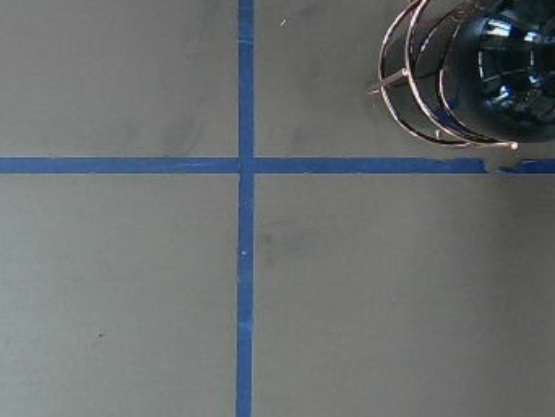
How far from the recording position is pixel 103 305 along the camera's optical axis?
475 millimetres

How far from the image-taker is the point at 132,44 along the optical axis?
0.46m

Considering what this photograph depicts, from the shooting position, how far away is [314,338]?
19.19 inches

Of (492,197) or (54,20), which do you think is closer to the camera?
(54,20)

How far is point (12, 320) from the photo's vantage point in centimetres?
47.1

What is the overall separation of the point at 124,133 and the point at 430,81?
0.20 m

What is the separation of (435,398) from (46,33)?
342 mm

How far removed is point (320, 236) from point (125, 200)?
0.13 m

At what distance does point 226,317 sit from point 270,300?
3.0cm

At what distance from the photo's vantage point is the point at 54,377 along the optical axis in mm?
476

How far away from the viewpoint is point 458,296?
493 millimetres

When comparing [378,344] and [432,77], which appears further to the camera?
[378,344]

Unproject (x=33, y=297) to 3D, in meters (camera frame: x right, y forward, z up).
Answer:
(-0.155, 0.471, -0.057)

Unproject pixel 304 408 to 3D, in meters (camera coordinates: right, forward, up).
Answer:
(0.017, 0.491, -0.131)

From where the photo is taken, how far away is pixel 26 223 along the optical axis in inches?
18.37

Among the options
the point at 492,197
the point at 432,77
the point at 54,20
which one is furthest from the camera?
the point at 492,197

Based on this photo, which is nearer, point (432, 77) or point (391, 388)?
point (432, 77)

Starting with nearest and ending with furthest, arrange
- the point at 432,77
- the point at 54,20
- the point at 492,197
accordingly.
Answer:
the point at 432,77, the point at 54,20, the point at 492,197

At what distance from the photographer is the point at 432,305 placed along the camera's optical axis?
0.49 metres

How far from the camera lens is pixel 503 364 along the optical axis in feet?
1.64

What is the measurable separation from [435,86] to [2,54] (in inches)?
10.41

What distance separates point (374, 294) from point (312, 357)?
0.06 metres

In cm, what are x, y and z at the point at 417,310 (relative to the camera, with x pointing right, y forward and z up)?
(9.1, 49.1, -6.7)
